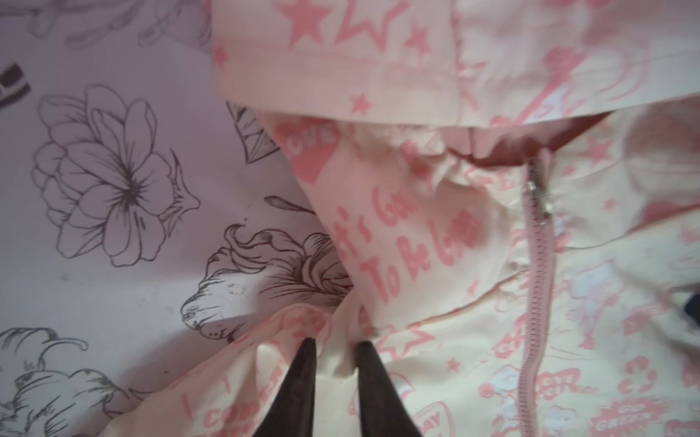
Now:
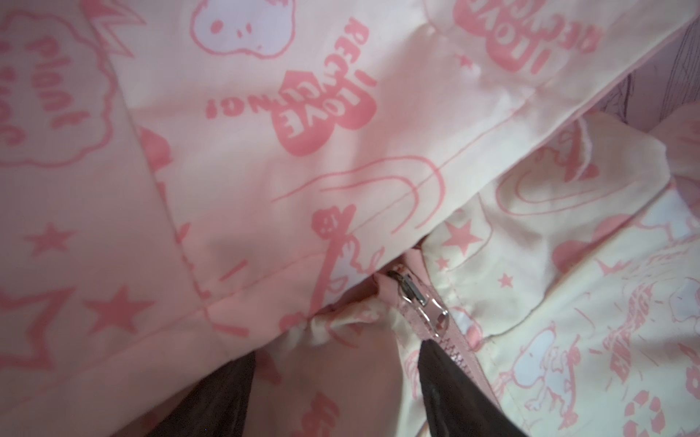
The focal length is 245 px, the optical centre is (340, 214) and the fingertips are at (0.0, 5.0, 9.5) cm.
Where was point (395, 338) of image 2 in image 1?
[508, 213]
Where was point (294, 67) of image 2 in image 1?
out of view
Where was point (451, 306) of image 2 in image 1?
[555, 211]
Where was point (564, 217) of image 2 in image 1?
[671, 181]
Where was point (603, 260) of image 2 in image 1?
[688, 222]
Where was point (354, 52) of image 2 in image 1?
out of view
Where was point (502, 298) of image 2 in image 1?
[597, 219]
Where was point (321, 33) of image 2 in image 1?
out of view
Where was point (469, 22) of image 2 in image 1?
out of view
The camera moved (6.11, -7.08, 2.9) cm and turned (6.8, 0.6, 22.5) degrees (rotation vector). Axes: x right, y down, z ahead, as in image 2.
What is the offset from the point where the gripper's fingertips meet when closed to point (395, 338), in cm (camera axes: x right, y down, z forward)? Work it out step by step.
In image 1: (508, 213)
Lens distortion: small
With the camera's turn undone = (508, 213) rotated by (-6.8, -0.6, -22.5) degrees = (495, 178)
Parallax in y = 178 - 338 = -160 px
Pixels from centre = 178 - 214 = -36 px
Depth = (focal length × move down - pixels from centre × move ahead) / parallax = (245 × (-7.08) - (-36) × 2.9) / (-160) = (-1734.6 - (-104.4)) / (-160) = -1630.2 / (-160) = 10.2 cm
Right of the camera ≈ 2.3 cm
Down from the camera ≈ 4.9 cm
Offset = (right, down, depth) - fingertips = (2.3, 4.9, 10.2) - (0.0, 5.0, 9.5) = (2.3, -0.1, 0.7) cm
Between the fingers? maybe
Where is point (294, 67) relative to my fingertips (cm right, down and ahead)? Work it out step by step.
In image 1: out of view, so can't triangulate
Estimated depth ≈ 8.1 cm
Right of the camera ≈ -1.5 cm
Down from the camera ≈ -4.6 cm
Offset = (right, down, depth) - fingertips = (-1.5, -4.6, 8.1) - (0.0, 5.0, 9.5) = (-1.5, -9.6, -1.4) cm
Between the fingers? no
